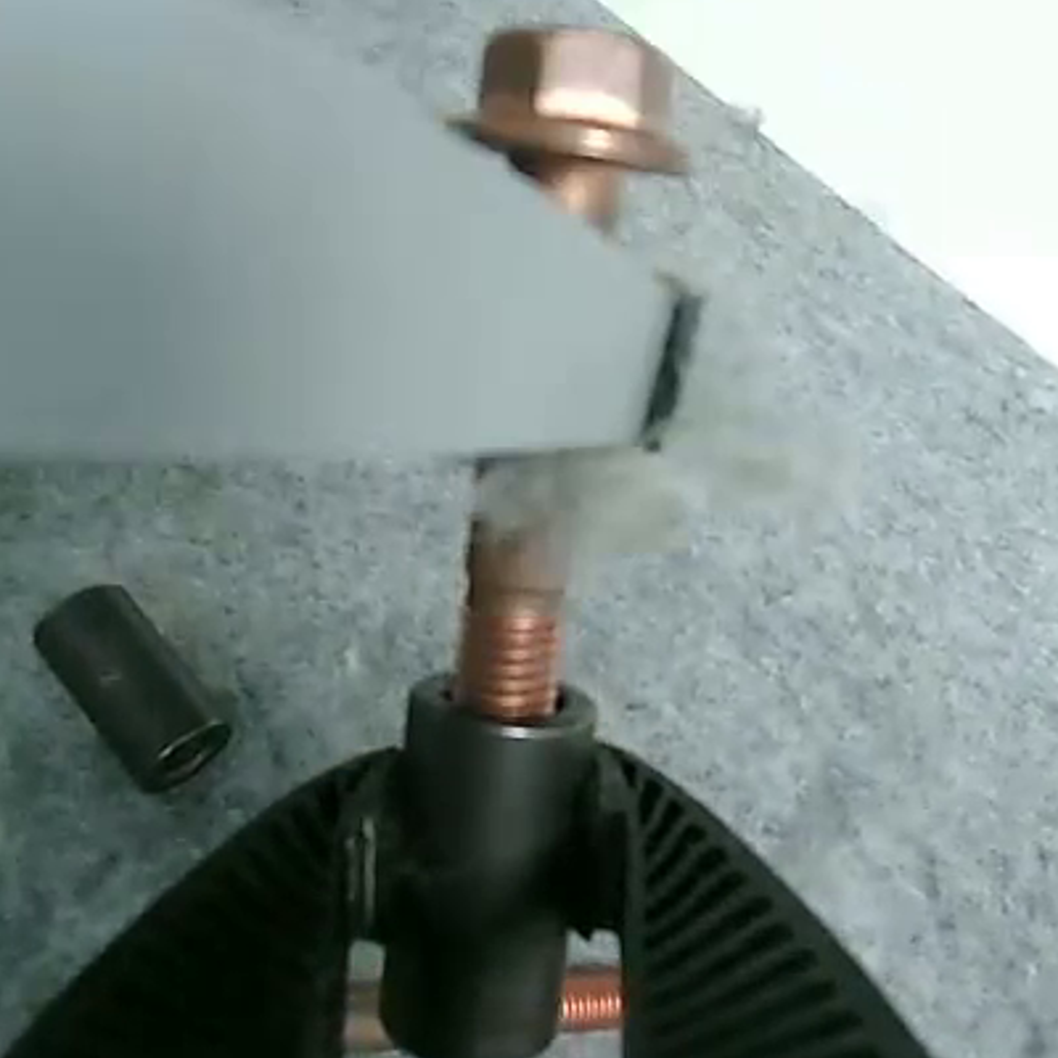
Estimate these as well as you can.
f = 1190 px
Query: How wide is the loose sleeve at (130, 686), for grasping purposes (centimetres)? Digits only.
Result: 1.8
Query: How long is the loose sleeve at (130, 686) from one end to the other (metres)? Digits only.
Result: 0.038
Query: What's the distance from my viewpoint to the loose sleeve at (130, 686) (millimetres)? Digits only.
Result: 199
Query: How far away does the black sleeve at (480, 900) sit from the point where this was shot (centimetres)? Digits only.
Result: 10.8
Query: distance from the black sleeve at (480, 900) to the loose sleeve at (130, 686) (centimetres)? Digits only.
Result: 11.2
